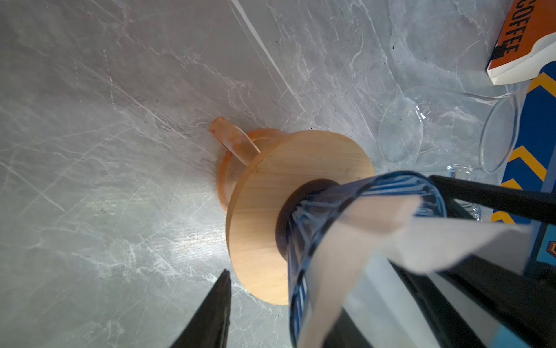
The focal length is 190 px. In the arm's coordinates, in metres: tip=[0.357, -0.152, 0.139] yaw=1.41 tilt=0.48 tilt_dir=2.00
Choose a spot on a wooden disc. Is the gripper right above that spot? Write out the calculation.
Wooden disc: pixel (270, 195)
Spot straight below the gripper: (251, 249)
Offset right in the picture ~ 0.013 m
Offset up in the picture ~ 0.032 m
Picture right, in the arm's axes = (cos(yaw), sin(yaw)) = (cos(1.41), sin(1.41)) = (0.160, 0.987)
Picture up, in the arm's axes = (-sin(yaw), cos(yaw)) = (-0.987, 0.160)
Move = offset right * picture right + offset up * picture up = 0.013 * (0.160, 0.987) + 0.032 * (-0.987, 0.160) = (-0.030, 0.018) m
Goal = tip + move = (0.357, -0.152) + (-0.030, 0.018) = (0.327, -0.134) m
Distance to move = sqrt((-0.030)**2 + 0.018**2) = 0.035 m
Lined up (within 0.02 m)? 0.035 >= 0.02, so no
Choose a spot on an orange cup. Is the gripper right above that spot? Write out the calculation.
Orange cup: pixel (231, 141)
Spot straight below the gripper: (251, 249)
Offset right in the picture ~ -0.003 m
Offset up in the picture ~ 0.060 m
Picture right, in the arm's axes = (cos(yaw), sin(yaw)) = (cos(1.41), sin(1.41)) = (0.160, 0.987)
Picture up, in the arm's axes = (-sin(yaw), cos(yaw)) = (-0.987, 0.160)
Move = offset right * picture right + offset up * picture up = -0.003 * (0.160, 0.987) + 0.060 * (-0.987, 0.160) = (-0.060, 0.007) m
Goal = tip + move = (0.357, -0.152) + (-0.060, 0.007) = (0.297, -0.145) m
Distance to move = sqrt((-0.060)**2 + 0.007**2) = 0.060 m
Lined up (within 0.02 m)? 0.060 >= 0.02, so no
